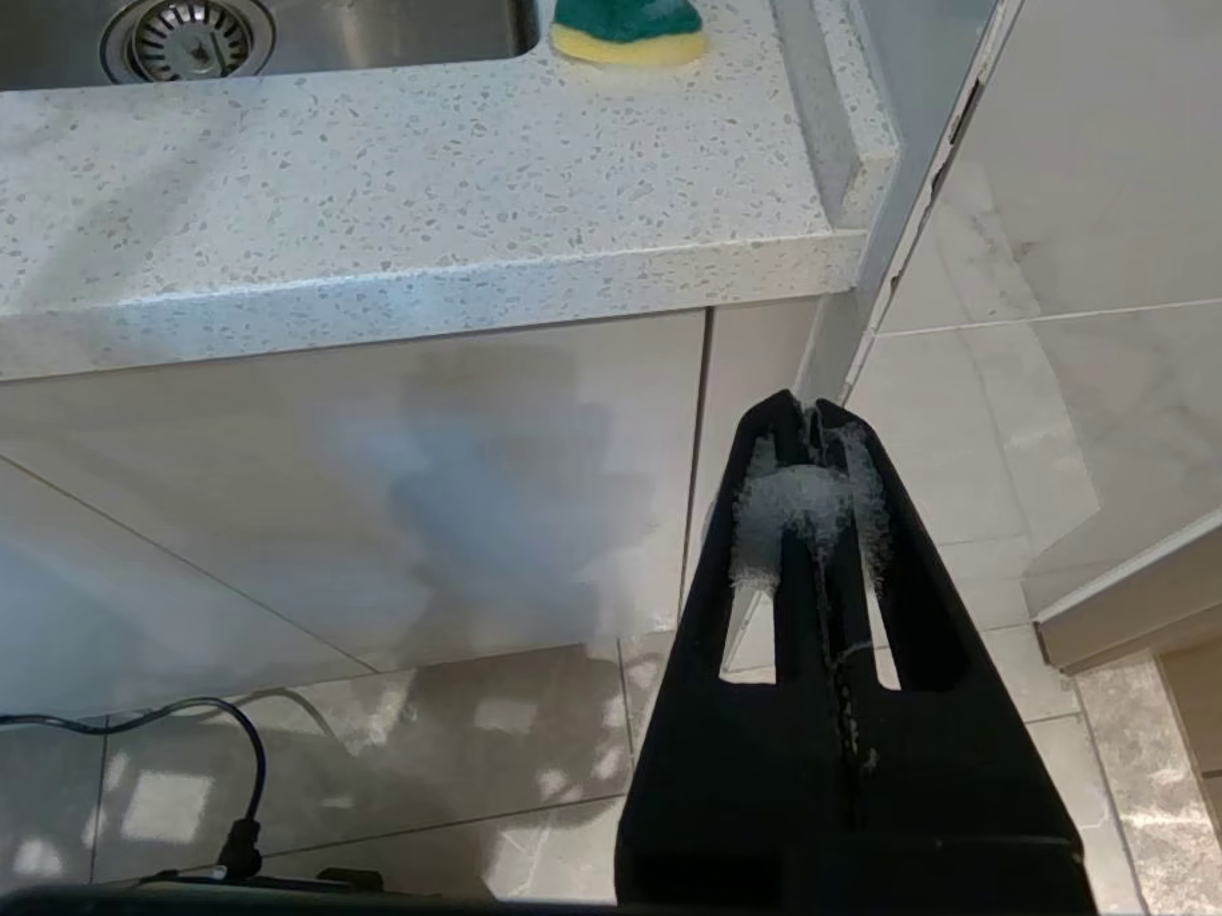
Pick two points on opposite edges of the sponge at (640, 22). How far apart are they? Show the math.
Actual span ~ 5.4 cm
Edge pixels: (553, 22), (701, 22)
Span in the image = 701 - 553 = 148 px
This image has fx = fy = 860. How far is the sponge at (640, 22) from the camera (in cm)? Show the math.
Distance from the camera = focal length * actual span / span in the image = 860 * 5.4 / 148 = 31.4 cm
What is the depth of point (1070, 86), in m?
0.23
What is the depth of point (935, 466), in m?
0.49
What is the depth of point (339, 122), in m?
0.31
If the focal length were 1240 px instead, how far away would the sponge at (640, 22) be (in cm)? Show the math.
Distance from the camera = focal length * actual span / span in the image = 1240 * 5.4 / 148 = 45.2 cm
